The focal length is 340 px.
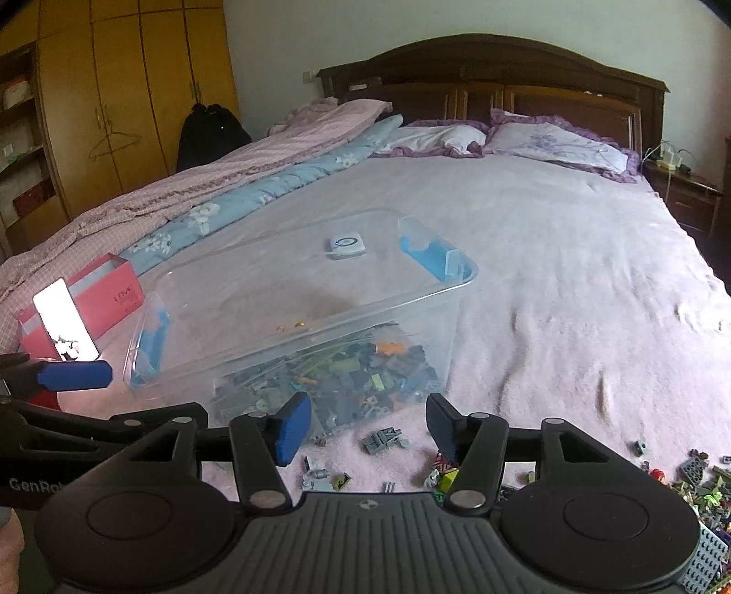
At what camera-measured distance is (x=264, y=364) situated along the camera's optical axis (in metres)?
0.222

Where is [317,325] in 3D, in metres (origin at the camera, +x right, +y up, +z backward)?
(-0.033, -0.004, -0.216)

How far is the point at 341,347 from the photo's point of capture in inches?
9.46

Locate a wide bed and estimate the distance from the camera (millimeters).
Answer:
(571, 274), 497 millimeters

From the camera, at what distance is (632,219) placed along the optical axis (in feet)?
2.251

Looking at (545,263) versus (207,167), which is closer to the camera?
(545,263)

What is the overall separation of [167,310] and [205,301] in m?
0.050

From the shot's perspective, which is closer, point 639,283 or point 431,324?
point 431,324

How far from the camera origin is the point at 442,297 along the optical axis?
247 millimetres

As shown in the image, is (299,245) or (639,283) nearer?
(299,245)

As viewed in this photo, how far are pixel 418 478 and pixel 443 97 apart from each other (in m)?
1.917

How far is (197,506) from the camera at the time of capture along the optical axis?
0.162 ft

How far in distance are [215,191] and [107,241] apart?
382mm

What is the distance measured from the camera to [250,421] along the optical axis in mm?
89

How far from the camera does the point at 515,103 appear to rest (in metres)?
1.399

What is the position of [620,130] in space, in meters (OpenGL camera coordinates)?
(1.259, 0.950, -1.158)

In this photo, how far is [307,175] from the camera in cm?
118.5

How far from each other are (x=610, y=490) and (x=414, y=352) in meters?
0.231
